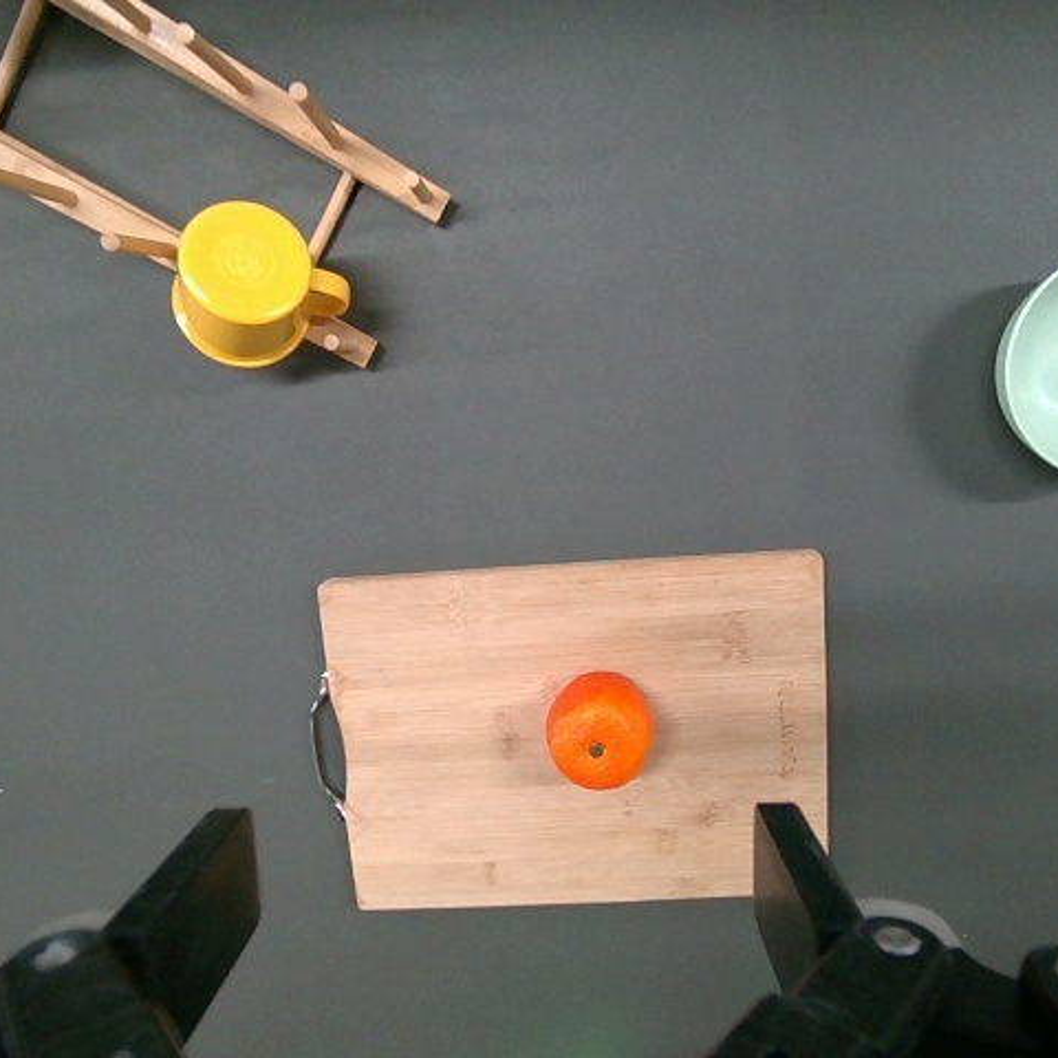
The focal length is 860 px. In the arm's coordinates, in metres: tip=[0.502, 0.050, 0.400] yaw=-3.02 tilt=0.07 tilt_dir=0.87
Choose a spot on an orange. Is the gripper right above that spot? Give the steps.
Orange: pixel (602, 717)
Spot straight below the gripper: (580, 547)
Gap right in the image ~ 0.015 m
Gap up in the image ~ -0.095 m
Image right, in the arm's axes = (cos(yaw), sin(yaw)) = (cos(-3.02), sin(-3.02)) = (-0.993, -0.121)
Image up, in the arm's axes = (-sin(yaw), cos(yaw)) = (0.121, -0.993)
Move = gap right * image right + gap up * image up = 0.015 * (-0.993, -0.121) + (-0.095) * (0.121, -0.993) = (-0.026, 0.093) m
Goal = tip + move = (0.502, 0.050) + (-0.026, 0.093) = (0.476, 0.143) m
Length of the move = sqrt((-0.026)**2 + 0.093**2) = 0.097 m
Lined up (within 0.02 m)? 0.097 >= 0.02, so no
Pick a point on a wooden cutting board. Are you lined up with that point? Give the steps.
Wooden cutting board: pixel (446, 662)
Spot straight below the gripper: (580, 547)
Gap right in the image ~ -0.090 m
Gap up in the image ~ -0.077 m
Image right, in the arm's axes = (cos(yaw), sin(yaw)) = (cos(-3.02), sin(-3.02)) = (-0.993, -0.121)
Image up, in the arm's axes = (-sin(yaw), cos(yaw)) = (0.121, -0.993)
Move = gap right * image right + gap up * image up = -0.090 * (-0.993, -0.121) + (-0.077) * (0.121, -0.993) = (0.080, 0.087) m
Goal = tip + move = (0.502, 0.050) + (0.080, 0.087) = (0.582, 0.137) m
Length of the move = sqrt(0.080**2 + 0.087**2) = 0.118 m
Lined up (within 0.02 m)? 0.118 >= 0.02, so no
